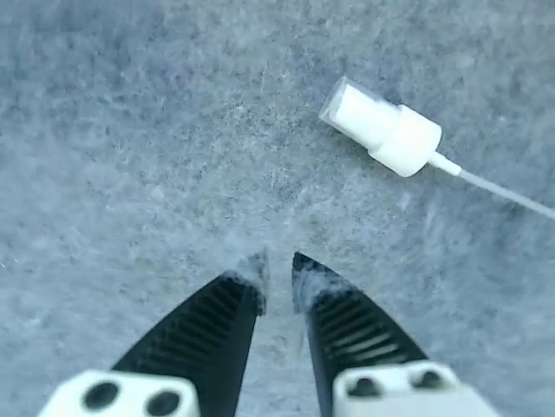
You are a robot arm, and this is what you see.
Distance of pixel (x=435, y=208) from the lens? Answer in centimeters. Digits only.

17.2

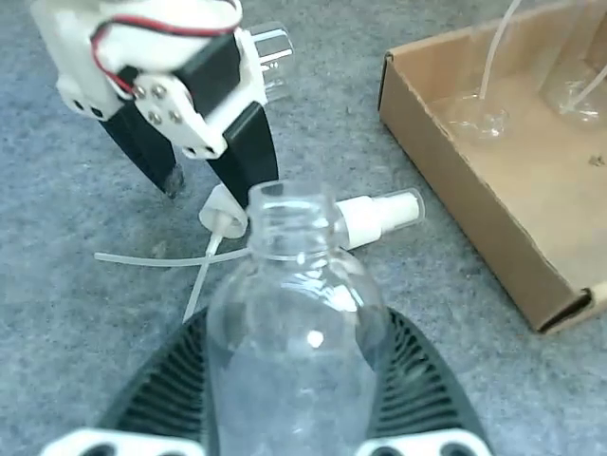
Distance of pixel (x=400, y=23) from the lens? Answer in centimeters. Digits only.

31.2

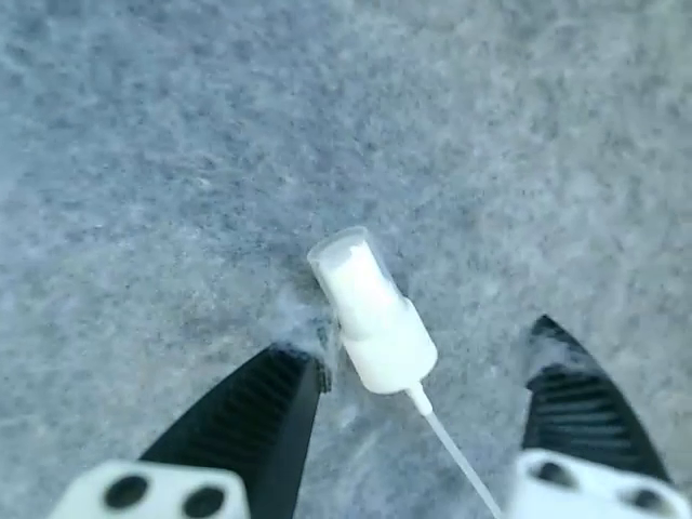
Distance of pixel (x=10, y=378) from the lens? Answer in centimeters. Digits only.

13.3

